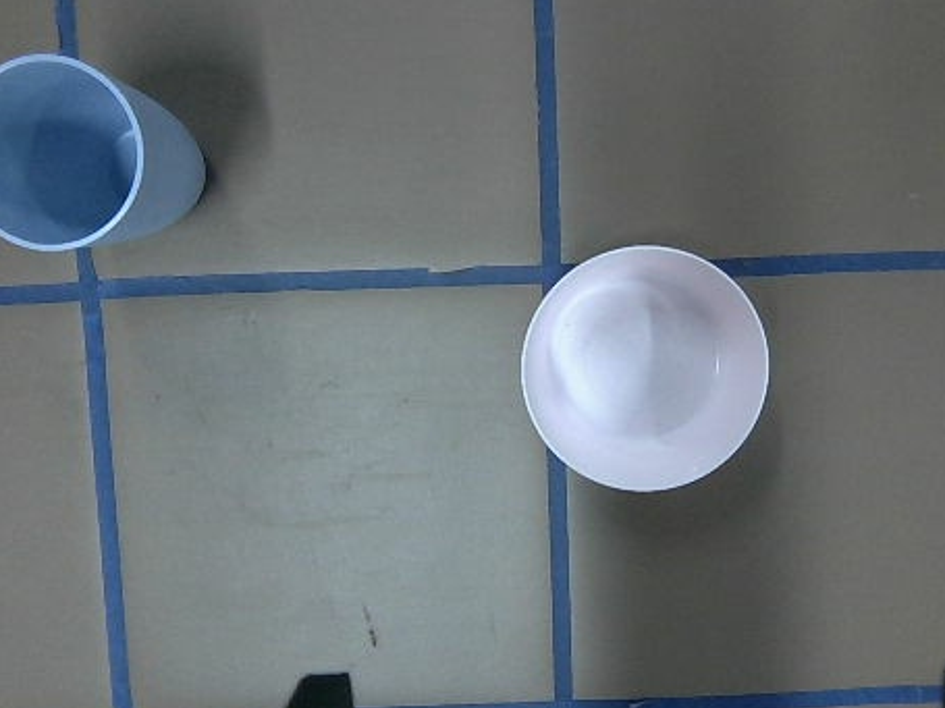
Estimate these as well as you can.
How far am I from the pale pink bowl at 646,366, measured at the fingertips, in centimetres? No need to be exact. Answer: 35
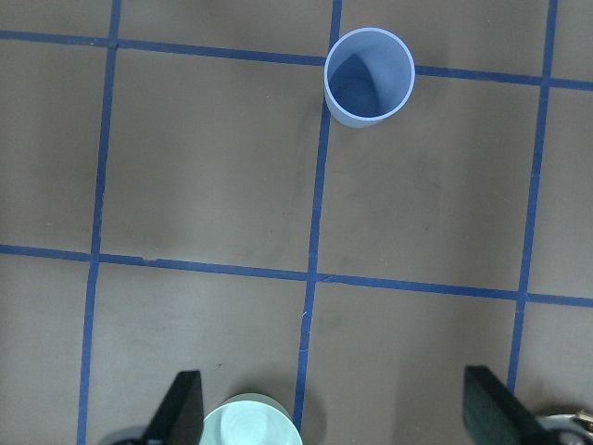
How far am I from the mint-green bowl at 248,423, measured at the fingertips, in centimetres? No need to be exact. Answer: 37
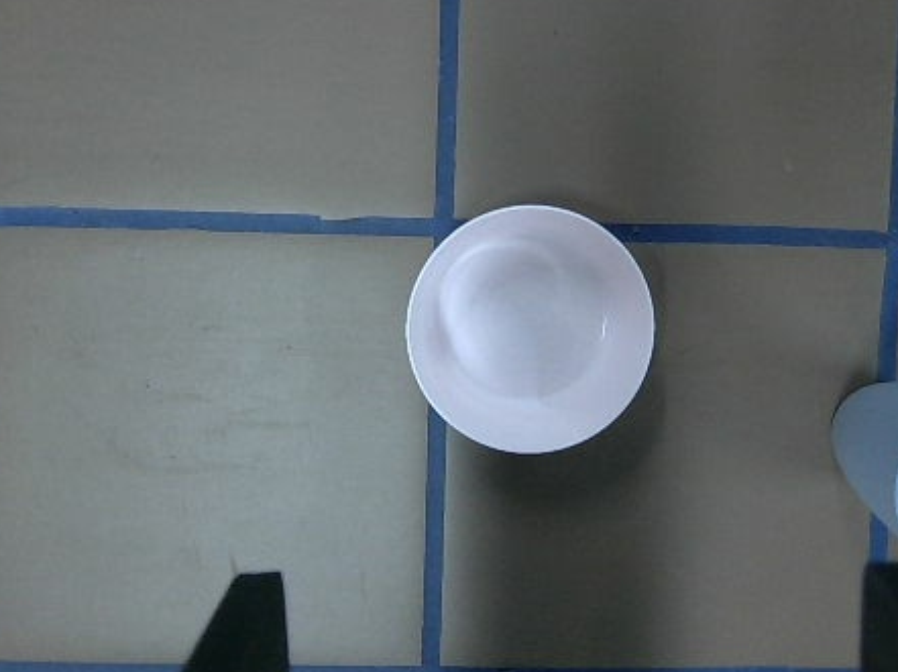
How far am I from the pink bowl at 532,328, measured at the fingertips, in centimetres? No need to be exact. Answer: 34
